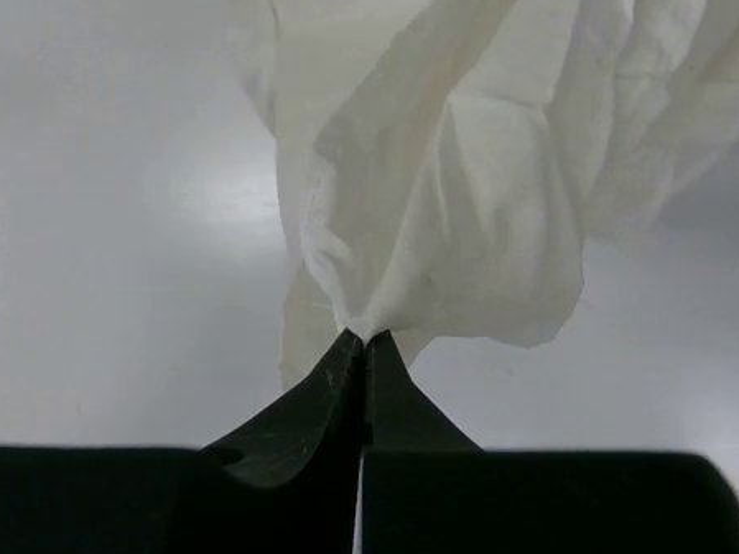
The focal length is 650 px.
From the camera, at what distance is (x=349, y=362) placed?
0.388 ft

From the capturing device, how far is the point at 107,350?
22.43 inches

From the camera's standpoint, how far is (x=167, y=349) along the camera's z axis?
1.816 ft

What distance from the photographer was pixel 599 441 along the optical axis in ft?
1.519

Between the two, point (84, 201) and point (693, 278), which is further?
point (84, 201)

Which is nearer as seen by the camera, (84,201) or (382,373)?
(382,373)

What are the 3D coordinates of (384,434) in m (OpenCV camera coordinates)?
(0.002, 0.021, 0.085)

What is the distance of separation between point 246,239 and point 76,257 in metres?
0.163

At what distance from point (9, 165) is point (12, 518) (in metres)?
0.632

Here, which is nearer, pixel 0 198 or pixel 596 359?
pixel 596 359

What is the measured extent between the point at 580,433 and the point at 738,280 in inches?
6.01

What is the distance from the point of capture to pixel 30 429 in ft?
1.980

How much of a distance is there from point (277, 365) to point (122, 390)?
149 millimetres

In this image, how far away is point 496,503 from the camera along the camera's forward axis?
0.106ft

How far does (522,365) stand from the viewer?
47.2cm

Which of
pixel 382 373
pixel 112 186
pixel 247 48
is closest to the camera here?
pixel 382 373

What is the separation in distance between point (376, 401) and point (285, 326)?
42.5cm

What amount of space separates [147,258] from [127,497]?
0.545 meters

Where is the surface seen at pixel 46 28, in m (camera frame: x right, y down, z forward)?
(-0.276, -0.213, 0.551)

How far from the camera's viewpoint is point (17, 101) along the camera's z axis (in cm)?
56.7

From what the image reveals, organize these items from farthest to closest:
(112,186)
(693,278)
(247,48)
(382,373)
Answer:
(112,186) → (247,48) → (693,278) → (382,373)

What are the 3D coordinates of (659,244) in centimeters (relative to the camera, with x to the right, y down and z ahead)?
(20.0, -2.3, 43.6)

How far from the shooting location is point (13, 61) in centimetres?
56.4
